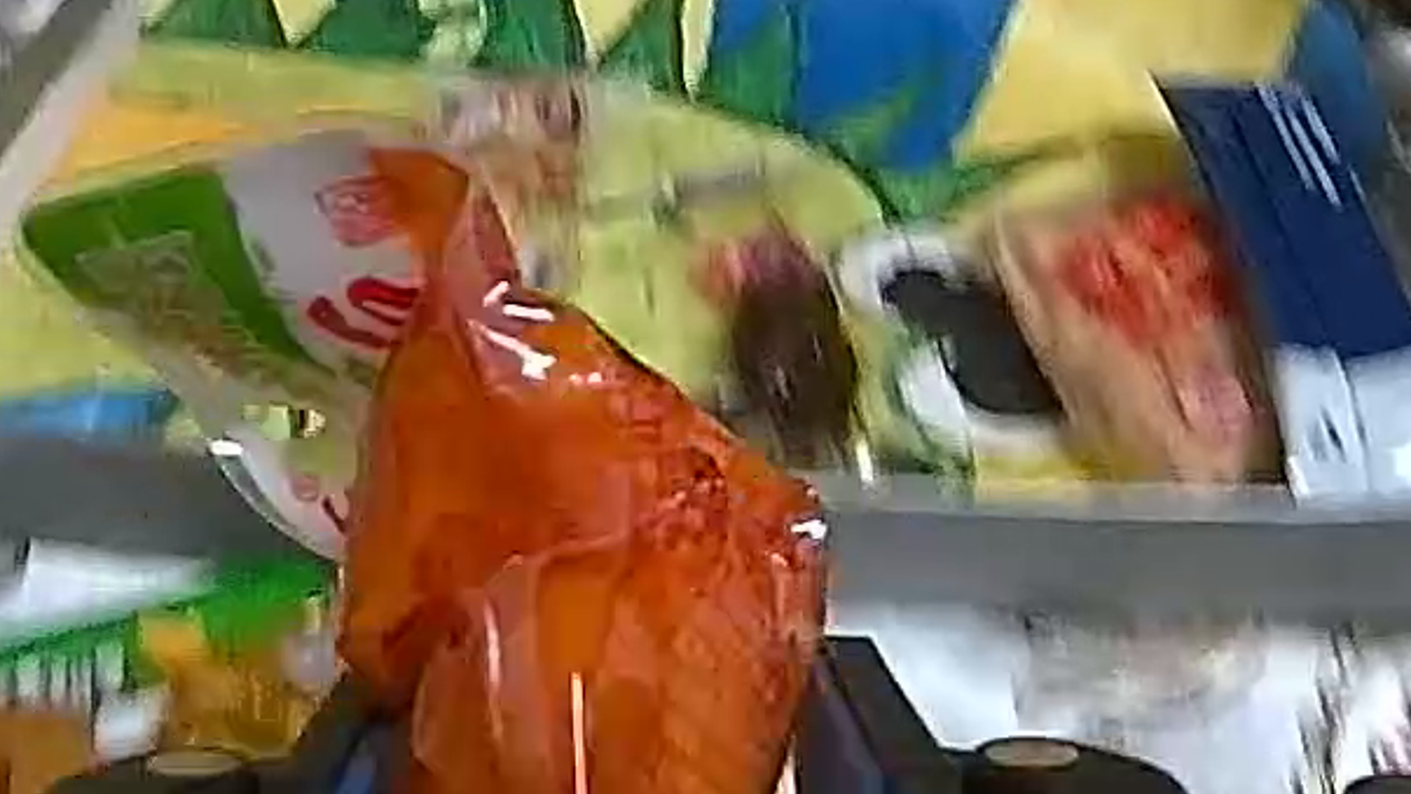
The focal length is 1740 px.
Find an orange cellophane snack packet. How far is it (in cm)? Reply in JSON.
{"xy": [576, 589], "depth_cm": 12.1}
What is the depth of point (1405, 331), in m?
0.356
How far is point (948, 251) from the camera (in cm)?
43.3
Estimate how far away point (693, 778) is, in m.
0.120
